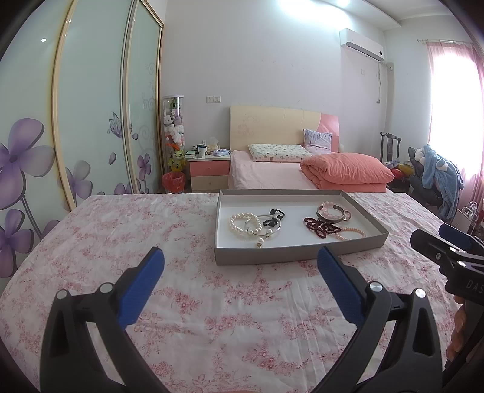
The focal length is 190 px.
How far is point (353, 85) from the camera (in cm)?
201.4
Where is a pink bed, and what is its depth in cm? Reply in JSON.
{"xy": [272, 172], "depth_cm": 158.5}
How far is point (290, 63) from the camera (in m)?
1.87
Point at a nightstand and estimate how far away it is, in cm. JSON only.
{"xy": [209, 172], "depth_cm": 201.7}
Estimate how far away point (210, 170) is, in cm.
200.8
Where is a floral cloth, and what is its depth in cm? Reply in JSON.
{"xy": [212, 317], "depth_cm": 18.4}
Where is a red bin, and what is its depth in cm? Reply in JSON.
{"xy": [173, 183], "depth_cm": 190.1}
